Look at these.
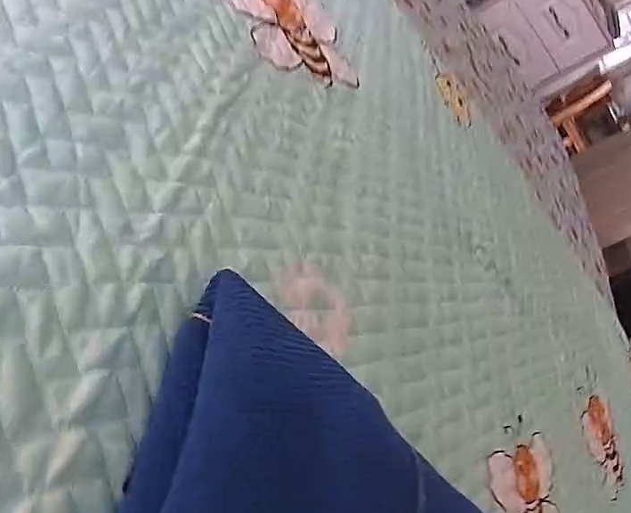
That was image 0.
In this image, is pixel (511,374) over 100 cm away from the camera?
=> no
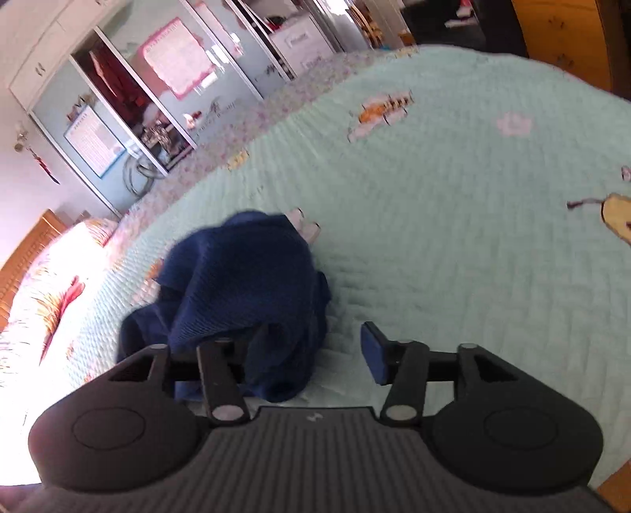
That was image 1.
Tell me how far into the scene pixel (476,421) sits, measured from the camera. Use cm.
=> 4.8 cm
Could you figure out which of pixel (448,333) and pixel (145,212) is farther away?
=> pixel (145,212)
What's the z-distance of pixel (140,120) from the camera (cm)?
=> 199.5 cm
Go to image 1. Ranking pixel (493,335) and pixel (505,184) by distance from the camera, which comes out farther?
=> pixel (505,184)
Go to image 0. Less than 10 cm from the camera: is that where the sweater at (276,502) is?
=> no
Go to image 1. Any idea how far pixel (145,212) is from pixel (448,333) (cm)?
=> 138.6 cm
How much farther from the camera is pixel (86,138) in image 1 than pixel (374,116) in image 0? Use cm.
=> 128.6 cm
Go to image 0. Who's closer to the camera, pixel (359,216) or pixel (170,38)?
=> pixel (170,38)
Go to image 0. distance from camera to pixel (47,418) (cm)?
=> 17.1 cm
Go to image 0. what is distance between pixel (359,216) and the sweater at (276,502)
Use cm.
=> 24.2 cm
